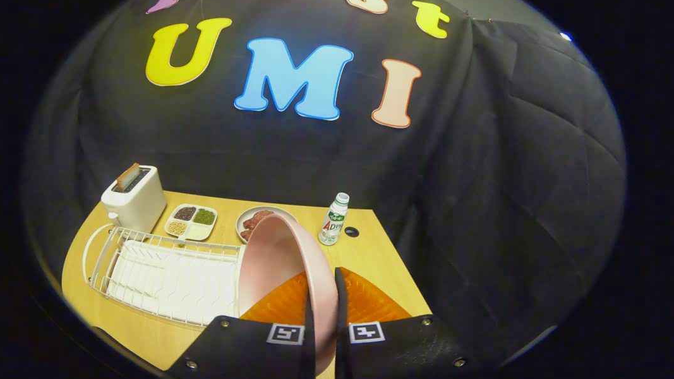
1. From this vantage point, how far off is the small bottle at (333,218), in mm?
~571 mm.
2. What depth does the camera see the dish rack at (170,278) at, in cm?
~33.6 cm.
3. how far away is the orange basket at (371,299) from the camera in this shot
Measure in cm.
~9.3 cm.
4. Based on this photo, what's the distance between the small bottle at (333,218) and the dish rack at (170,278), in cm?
~48.8 cm.
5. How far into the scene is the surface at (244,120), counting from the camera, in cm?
~60.1 cm.
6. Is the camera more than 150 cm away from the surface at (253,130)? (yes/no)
No.
